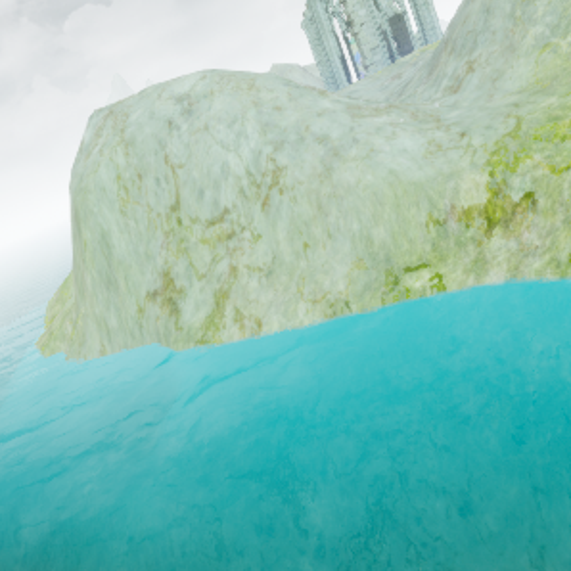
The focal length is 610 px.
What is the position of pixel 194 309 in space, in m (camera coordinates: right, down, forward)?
(-3.07, 0.80, 20.04)

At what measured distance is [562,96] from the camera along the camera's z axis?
16989 millimetres

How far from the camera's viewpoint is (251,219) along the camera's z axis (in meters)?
19.9

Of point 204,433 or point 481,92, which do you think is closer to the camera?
point 204,433

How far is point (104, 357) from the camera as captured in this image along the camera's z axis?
75.0 feet

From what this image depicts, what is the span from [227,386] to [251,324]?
82.1 inches

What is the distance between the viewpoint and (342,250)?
17876mm

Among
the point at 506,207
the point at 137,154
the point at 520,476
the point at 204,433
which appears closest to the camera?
the point at 520,476

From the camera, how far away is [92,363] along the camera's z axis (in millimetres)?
23164

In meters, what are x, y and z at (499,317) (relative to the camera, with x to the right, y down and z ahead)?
(4.89, 0.75, 14.72)

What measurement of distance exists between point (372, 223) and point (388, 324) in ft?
10.1

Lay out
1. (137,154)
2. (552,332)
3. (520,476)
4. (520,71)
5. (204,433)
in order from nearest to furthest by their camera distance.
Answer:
(520,476) → (552,332) → (204,433) → (520,71) → (137,154)

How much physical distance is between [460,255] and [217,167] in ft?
28.5

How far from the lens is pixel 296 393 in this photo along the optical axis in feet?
52.3

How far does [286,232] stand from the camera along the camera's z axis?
19.0m

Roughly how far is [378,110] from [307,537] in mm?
13191

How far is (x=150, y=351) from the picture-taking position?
2197 cm

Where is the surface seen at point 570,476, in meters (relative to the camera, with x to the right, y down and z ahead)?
(5.44, 3.70, 12.25)

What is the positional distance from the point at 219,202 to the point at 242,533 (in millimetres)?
10759

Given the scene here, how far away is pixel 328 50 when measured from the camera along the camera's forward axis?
4981 cm

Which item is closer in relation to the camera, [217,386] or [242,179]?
[217,386]

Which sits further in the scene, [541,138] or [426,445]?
[541,138]

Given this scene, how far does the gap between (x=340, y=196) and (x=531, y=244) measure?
5375 millimetres
